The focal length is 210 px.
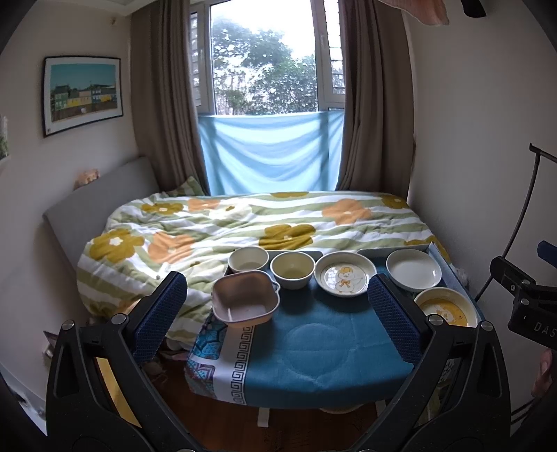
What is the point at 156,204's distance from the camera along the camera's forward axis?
4.460ft

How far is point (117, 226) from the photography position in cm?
99.8

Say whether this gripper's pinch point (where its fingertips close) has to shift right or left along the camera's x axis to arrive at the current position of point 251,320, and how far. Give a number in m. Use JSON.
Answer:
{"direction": "left", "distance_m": 0.054}

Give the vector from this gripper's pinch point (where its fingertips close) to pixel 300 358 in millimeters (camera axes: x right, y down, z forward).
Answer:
(43, 254, 225)

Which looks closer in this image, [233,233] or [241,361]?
[241,361]

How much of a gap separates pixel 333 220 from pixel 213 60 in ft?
5.170

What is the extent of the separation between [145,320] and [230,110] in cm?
179.8

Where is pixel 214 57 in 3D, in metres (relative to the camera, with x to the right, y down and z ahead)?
(-0.532, -1.300, 1.379)

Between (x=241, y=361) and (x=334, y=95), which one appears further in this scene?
(x=334, y=95)

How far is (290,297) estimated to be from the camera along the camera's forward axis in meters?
0.511

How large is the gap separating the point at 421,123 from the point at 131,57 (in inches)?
90.22

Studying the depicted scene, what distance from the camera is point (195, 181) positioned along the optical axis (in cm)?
173.0

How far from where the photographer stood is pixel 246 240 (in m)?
1.056

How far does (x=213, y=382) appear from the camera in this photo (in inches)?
12.06

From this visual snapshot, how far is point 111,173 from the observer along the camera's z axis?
44.30 inches

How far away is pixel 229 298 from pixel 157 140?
1591 millimetres

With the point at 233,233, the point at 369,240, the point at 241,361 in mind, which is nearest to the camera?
the point at 241,361

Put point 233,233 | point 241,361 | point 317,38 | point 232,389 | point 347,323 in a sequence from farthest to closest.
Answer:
1. point 317,38
2. point 233,233
3. point 347,323
4. point 241,361
5. point 232,389

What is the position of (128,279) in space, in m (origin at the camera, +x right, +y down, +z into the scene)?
(-0.650, 0.285, 0.730)

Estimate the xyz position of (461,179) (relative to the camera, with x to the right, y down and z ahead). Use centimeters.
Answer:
(95.8, -18.0, 81.4)

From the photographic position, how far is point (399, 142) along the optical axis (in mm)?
1341

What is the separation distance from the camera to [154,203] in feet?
4.426

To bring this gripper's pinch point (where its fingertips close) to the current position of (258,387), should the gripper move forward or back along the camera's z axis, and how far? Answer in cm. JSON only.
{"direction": "forward", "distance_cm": 17.0}

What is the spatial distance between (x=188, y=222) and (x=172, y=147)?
0.786 metres

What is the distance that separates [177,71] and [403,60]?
5.557 feet

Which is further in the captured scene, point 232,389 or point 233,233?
point 233,233

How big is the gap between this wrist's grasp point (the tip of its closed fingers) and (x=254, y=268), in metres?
0.500
